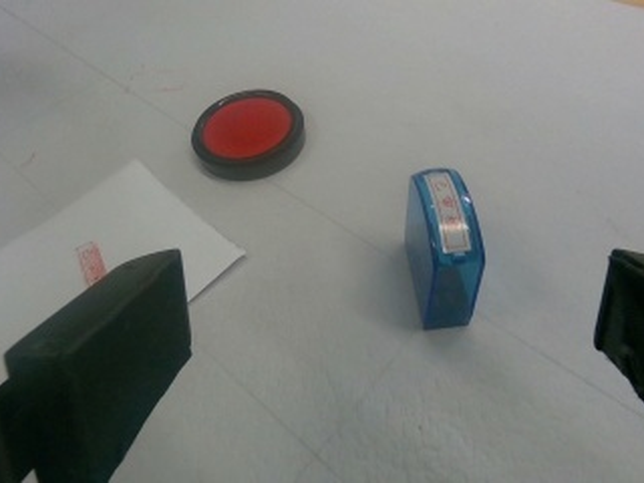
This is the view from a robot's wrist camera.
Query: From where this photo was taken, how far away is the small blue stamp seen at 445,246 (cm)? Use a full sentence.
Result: The small blue stamp seen at 445,246 lies at roughly 15.5 centimeters from the camera.
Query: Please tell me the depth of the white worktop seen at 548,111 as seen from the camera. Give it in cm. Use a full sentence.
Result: In camera coordinates, the white worktop seen at 548,111 has a depth of 26.2 centimeters.
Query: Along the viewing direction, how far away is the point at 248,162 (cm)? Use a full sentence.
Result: Relative to the camera, the point at 248,162 sits at a depth of 25.2 centimeters.
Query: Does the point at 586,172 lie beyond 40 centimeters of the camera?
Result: no
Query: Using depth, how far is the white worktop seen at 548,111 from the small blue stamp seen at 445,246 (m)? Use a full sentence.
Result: A straight line from the white worktop seen at 548,111 to the small blue stamp seen at 445,246 would be 0.166 meters long.
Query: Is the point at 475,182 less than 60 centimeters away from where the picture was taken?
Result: yes
